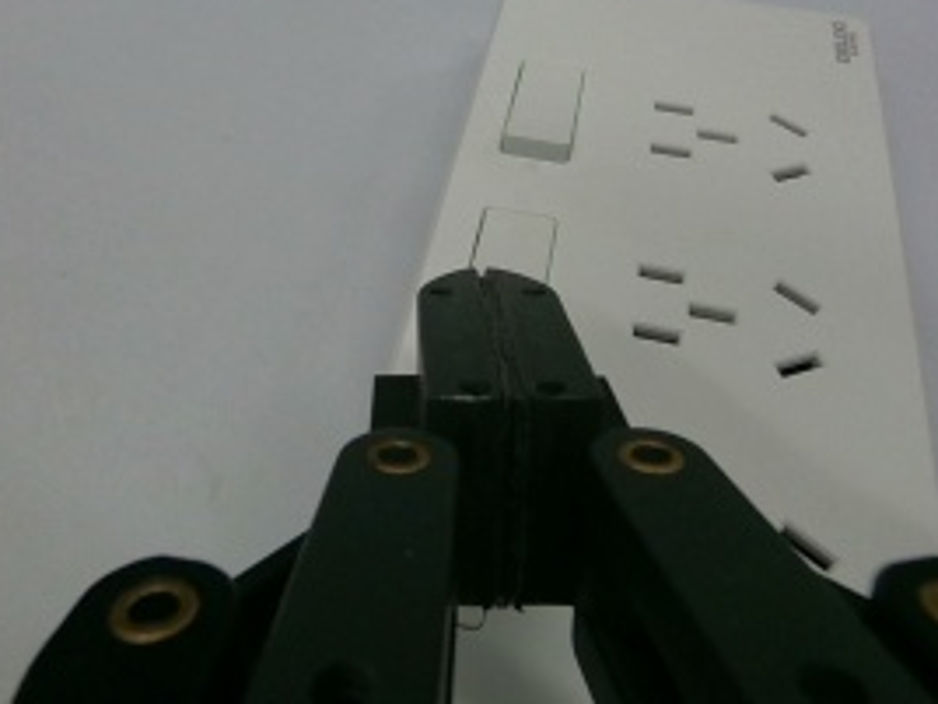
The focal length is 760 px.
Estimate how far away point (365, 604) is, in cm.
5.3
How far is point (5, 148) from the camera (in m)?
0.187
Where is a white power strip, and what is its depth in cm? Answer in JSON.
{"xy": [670, 183], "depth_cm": 14.7}
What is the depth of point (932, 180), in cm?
17.8
